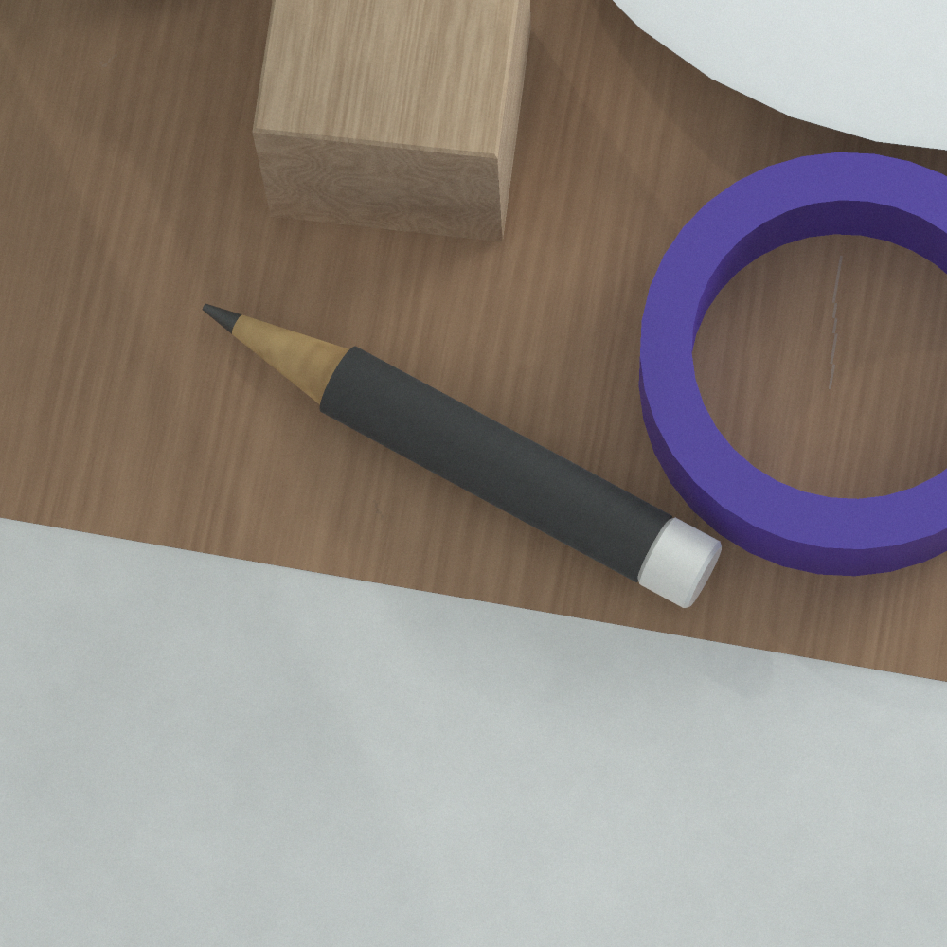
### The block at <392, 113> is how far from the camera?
It's about 93.1 cm away.

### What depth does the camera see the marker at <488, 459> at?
I'd estimate 94.7 cm.

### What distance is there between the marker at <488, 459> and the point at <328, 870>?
10.6 cm or so.

